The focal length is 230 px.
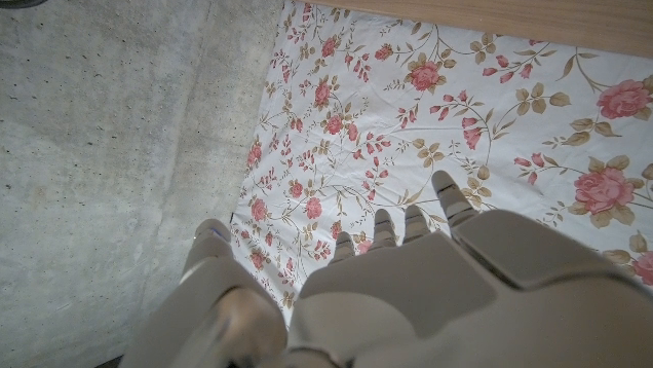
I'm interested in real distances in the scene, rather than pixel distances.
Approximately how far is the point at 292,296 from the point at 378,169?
452 mm

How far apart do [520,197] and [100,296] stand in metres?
1.336

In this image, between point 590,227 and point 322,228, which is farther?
point 322,228

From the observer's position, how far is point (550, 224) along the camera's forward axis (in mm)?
371

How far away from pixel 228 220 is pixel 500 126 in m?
1.113

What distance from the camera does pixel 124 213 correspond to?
0.785 meters

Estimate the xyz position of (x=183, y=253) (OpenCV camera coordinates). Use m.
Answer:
(-0.665, 0.296, 1.037)

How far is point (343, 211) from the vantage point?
61.3cm

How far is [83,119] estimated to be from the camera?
61.0cm

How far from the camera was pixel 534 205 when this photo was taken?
38.5 cm

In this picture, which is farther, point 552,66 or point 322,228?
point 322,228

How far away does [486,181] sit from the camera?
426 mm

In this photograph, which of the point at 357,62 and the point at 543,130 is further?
the point at 357,62

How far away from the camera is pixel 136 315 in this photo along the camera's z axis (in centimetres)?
100.1

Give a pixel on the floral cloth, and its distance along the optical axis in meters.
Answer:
[460,122], 0.457 meters

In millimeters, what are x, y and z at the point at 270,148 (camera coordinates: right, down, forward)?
(-203, -117, 824)

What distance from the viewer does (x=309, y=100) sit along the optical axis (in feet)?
2.338

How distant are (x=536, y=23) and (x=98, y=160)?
1.061 metres
